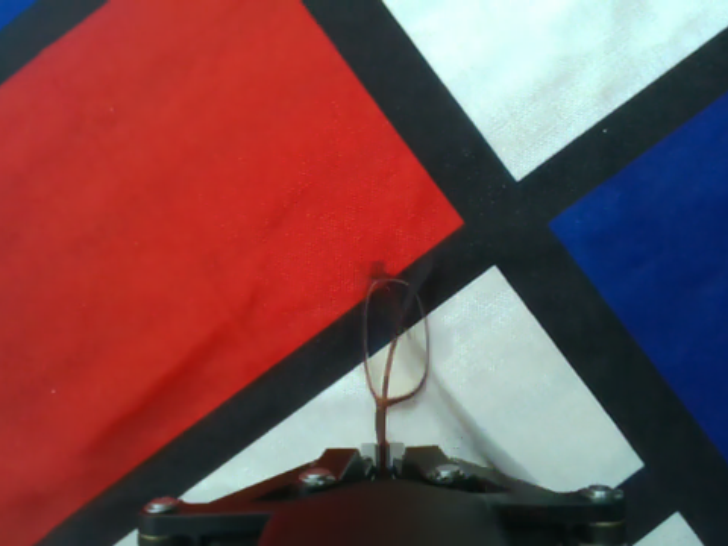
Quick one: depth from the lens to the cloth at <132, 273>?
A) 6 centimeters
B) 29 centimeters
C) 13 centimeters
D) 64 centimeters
B

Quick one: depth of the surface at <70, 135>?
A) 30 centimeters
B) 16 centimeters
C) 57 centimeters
A

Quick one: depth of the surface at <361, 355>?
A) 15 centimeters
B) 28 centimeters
B

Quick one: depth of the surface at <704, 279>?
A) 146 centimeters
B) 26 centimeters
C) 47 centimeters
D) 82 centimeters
B

